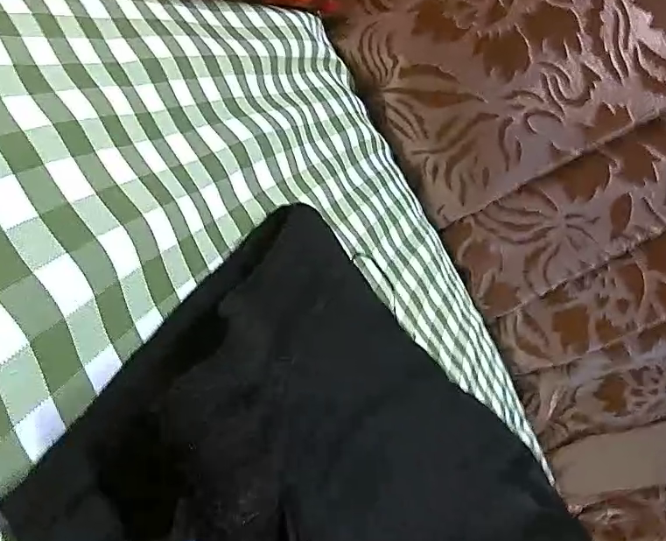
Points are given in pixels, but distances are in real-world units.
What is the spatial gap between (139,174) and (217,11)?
0.20 meters

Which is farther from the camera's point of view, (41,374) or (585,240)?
(585,240)

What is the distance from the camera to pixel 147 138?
214 mm

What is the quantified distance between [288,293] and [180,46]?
152 millimetres

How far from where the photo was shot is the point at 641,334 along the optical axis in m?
0.51

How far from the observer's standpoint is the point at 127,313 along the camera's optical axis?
0.16 meters

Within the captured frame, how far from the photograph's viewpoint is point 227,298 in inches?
8.14

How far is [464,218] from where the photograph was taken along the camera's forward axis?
564mm

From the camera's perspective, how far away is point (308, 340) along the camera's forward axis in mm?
237

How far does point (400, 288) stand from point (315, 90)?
17.9cm

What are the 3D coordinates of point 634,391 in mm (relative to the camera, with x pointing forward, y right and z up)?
(544, 354, -121)

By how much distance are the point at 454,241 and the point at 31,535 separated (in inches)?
20.89

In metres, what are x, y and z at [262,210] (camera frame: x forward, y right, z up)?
(0.275, -0.035, 0.031)

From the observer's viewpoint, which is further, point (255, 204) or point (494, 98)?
point (494, 98)

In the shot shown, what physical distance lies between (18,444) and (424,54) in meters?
0.50

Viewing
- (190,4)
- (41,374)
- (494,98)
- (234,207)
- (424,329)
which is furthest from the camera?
(494,98)

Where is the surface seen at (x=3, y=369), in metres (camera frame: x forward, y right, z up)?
(0.111, -0.079, -0.022)

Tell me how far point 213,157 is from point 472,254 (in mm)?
383

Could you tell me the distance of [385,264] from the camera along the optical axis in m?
0.40

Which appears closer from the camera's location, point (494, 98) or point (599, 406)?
point (494, 98)

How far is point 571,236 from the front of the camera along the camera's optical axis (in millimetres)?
510

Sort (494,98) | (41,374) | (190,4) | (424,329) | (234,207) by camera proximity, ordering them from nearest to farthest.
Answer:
(41,374) → (234,207) → (190,4) → (424,329) → (494,98)

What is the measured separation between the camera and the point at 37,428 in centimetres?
11.3
